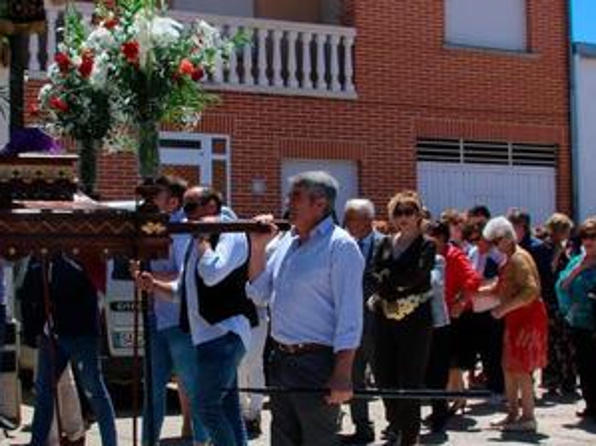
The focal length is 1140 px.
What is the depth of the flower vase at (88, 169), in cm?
662.5
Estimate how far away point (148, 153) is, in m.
6.285
